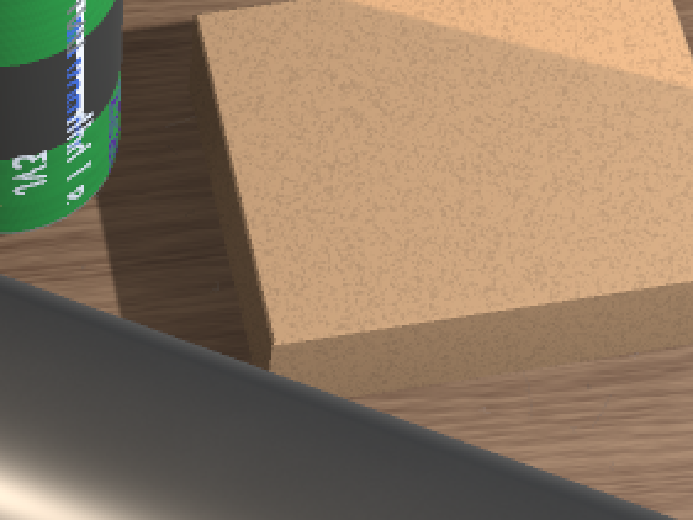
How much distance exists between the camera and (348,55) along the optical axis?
2.538 feet

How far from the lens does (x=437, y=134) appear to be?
763mm

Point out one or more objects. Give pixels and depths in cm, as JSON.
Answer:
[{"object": "box", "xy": [469, 176], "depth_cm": 75.8}]

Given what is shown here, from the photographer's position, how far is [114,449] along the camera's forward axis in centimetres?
39.8

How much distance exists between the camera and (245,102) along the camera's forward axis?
0.763m
